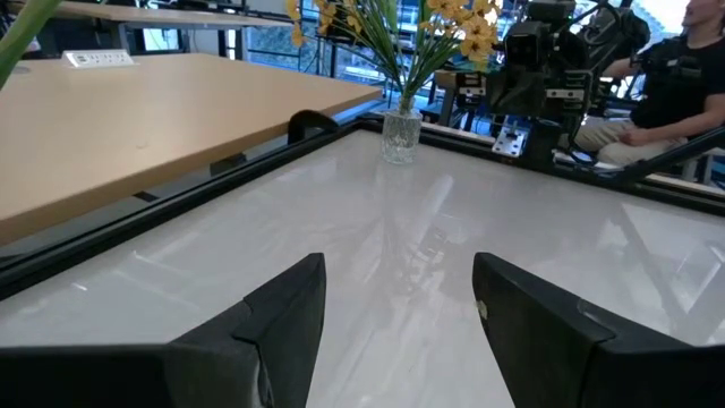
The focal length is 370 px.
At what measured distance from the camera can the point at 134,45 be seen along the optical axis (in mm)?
3198

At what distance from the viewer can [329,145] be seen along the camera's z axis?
2.298 feet

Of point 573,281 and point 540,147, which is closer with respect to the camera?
point 573,281

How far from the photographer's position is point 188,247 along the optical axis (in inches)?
14.57

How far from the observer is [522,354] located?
8.0 centimetres

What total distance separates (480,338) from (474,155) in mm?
504

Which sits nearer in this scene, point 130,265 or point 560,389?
point 560,389

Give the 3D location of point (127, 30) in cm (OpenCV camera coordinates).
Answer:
(-160.9, -119.6, 244.6)

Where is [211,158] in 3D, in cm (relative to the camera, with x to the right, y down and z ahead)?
(-23.8, -7.6, 56.2)

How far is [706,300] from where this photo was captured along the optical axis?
385 millimetres

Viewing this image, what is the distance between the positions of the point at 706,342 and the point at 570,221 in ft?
0.730

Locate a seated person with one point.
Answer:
[668,79]

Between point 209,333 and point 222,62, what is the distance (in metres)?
1.375

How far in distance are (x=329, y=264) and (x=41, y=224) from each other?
0.290 metres

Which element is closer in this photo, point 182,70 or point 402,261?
point 402,261

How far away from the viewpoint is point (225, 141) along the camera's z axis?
1.925 ft

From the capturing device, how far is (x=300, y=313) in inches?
3.16

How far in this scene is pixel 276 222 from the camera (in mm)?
432
